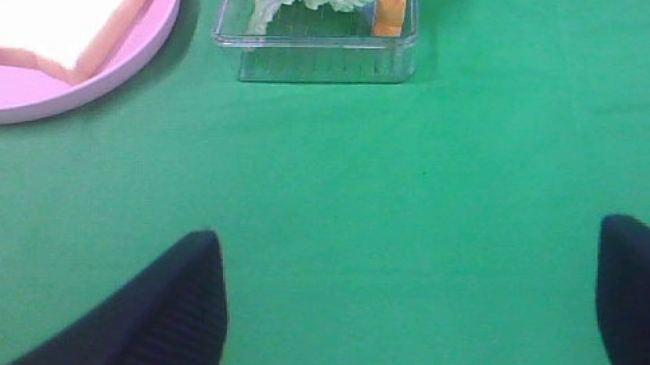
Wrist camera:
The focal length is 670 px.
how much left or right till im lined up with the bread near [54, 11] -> 23.1 cm to the left
